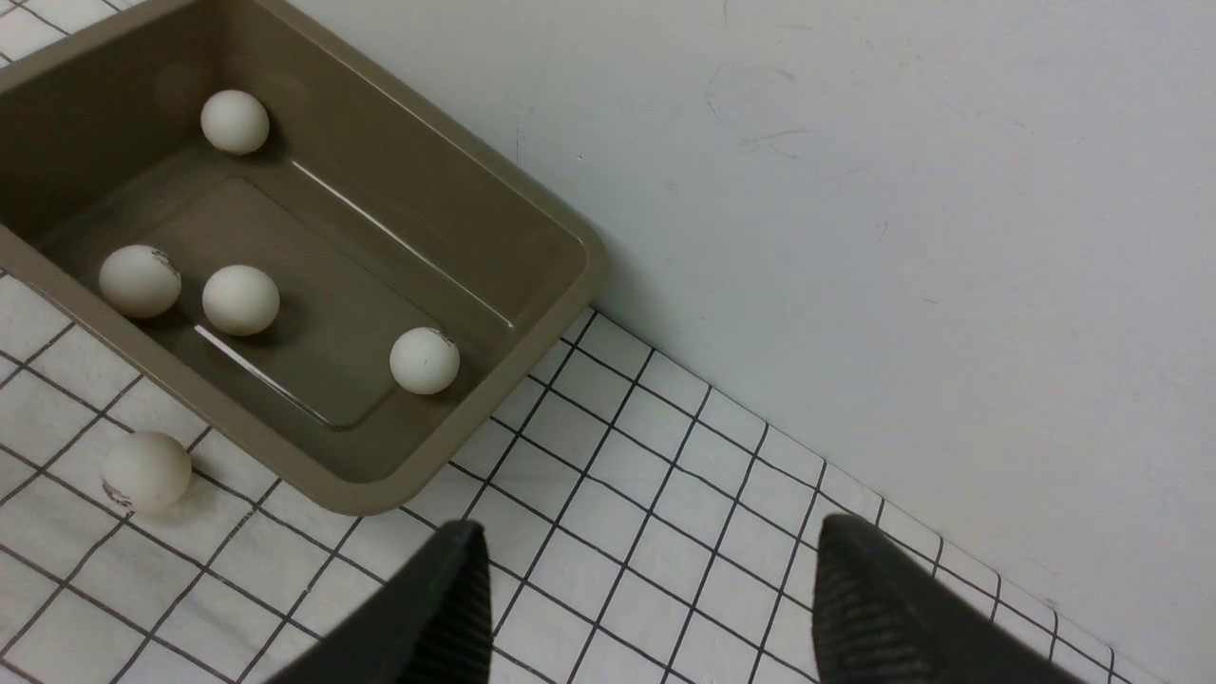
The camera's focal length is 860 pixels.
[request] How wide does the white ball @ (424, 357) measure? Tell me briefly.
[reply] About 1.5 inches, judging by the image.
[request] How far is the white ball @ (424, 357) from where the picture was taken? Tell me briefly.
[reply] 19.4 inches or so.
